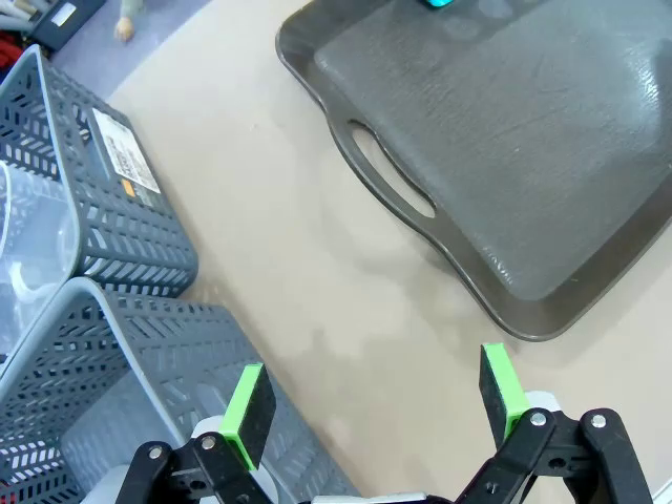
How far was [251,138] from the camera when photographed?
278 mm

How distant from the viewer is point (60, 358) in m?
0.19

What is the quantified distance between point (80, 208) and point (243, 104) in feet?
0.55

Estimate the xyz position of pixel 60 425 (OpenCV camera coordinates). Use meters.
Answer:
(-0.274, 0.165, 0.277)

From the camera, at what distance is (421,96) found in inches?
9.71

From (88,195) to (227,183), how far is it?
11.8 cm

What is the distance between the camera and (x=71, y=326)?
17.2cm

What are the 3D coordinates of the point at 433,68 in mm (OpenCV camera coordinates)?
(68, -137, 246)

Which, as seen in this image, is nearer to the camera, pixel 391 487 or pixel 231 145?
pixel 391 487

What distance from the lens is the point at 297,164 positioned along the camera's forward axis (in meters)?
0.27

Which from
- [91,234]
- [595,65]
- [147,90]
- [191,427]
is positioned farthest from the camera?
[147,90]

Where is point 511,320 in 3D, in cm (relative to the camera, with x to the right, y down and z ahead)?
(9.9, 3.6, 20.1)

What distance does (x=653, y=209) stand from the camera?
0.631 ft

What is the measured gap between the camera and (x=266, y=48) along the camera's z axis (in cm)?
28.5

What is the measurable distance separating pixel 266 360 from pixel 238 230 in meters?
0.10

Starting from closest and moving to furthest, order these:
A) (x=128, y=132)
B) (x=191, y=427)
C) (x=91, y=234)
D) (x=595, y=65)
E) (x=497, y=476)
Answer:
(x=497, y=476), (x=191, y=427), (x=91, y=234), (x=595, y=65), (x=128, y=132)

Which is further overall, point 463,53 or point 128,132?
point 128,132

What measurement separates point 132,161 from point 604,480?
0.33 m

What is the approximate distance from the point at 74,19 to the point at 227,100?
2.44 metres

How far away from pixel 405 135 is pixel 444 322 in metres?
0.13

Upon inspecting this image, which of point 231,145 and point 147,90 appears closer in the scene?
point 231,145

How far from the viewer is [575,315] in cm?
18.6

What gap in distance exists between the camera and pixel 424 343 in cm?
23.6
